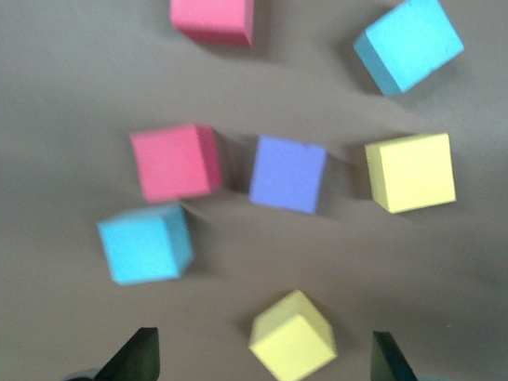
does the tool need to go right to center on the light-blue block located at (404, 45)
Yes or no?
yes

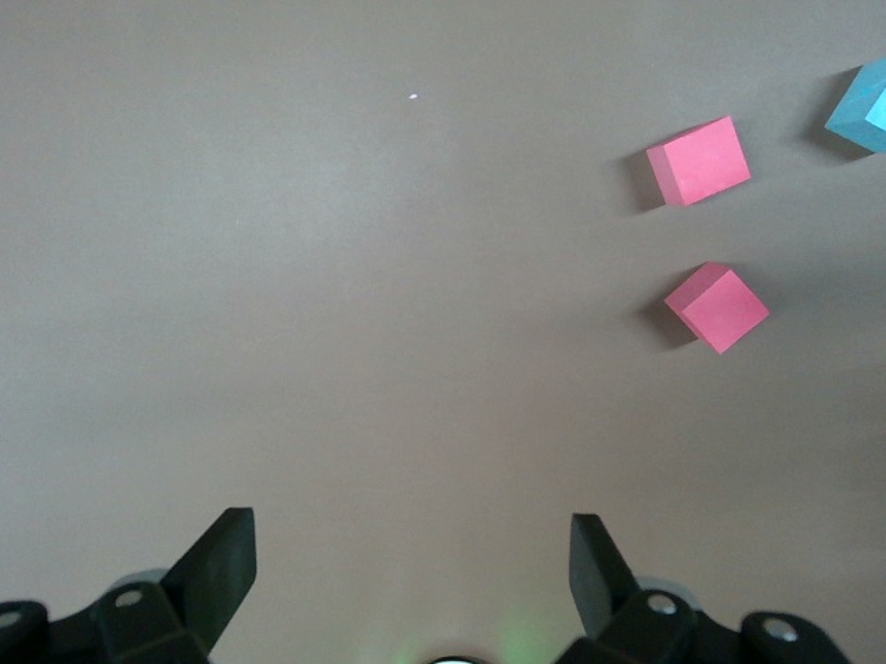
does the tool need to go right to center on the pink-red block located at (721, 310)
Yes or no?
yes

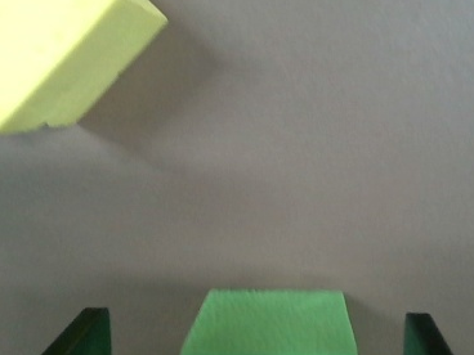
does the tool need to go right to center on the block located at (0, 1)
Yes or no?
no

